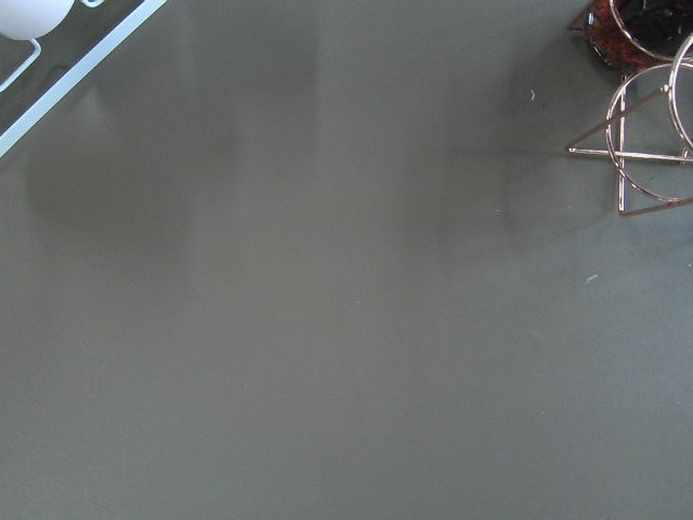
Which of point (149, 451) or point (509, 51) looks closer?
point (149, 451)

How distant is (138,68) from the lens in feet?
1.174

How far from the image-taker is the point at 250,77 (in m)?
0.360

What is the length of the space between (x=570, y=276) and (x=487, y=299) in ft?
0.203

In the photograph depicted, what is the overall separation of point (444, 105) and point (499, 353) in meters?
0.181

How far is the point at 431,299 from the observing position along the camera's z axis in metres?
0.356

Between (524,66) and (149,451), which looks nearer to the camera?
(149,451)

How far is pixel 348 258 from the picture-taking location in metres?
0.355

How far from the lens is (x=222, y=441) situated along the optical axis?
34.6 cm

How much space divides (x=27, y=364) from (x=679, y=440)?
0.459 m

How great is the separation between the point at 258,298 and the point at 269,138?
114mm

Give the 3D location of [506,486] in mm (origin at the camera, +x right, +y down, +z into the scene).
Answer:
(111, 156, 350)

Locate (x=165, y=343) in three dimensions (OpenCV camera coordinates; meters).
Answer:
(-0.126, 0.056, 0.348)

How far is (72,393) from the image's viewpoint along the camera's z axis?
345mm

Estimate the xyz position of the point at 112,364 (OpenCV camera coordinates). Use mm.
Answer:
(-162, 70, 346)

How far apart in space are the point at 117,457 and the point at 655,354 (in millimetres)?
383

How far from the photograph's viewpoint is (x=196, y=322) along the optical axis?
350mm

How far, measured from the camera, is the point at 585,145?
365mm

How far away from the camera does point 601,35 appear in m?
0.338

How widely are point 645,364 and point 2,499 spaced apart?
1.496ft
